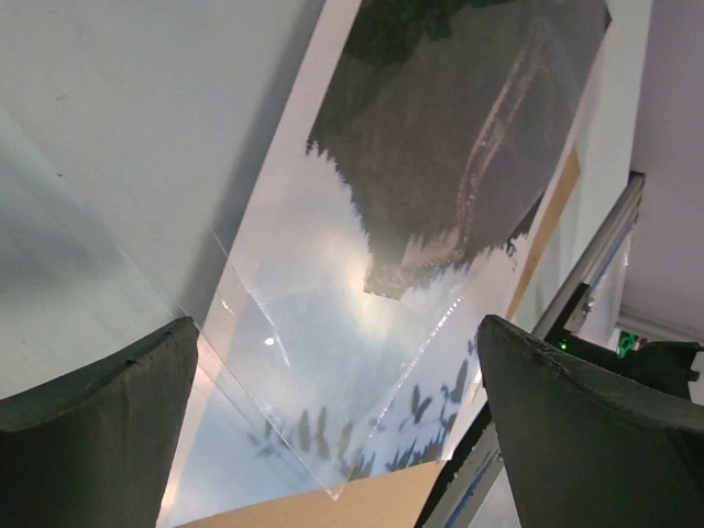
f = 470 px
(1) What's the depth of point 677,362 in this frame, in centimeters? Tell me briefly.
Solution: From the viewpoint of this photo, point 677,362 is 47.1 cm away.
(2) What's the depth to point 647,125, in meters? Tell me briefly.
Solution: From where the picture was taken, point 647,125 is about 0.628 m away.
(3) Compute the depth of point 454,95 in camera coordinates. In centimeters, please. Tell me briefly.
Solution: Point 454,95 appears at a camera distance of 25.4 cm.
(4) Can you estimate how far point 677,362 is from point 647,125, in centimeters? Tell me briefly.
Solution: The segment joining point 647,125 and point 677,362 has a length of 32.9 cm.
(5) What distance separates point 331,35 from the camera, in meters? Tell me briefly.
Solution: The distance from the camera to point 331,35 is 0.180 m.
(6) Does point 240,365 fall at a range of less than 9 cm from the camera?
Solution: no
